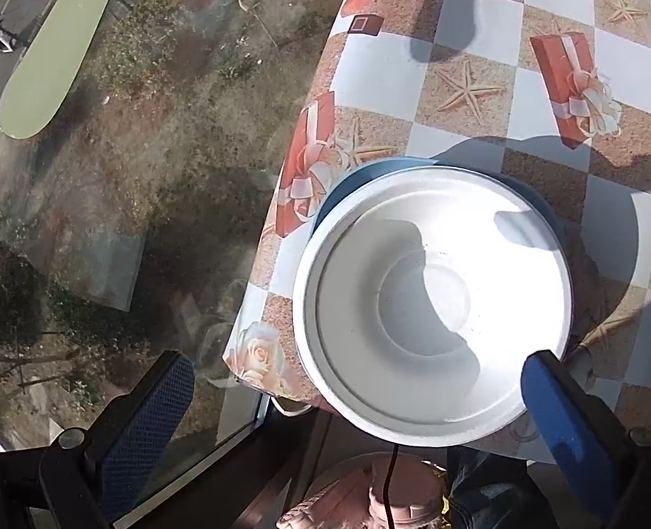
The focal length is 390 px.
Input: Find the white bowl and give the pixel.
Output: (429, 305)
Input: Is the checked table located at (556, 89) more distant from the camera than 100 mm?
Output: Yes.
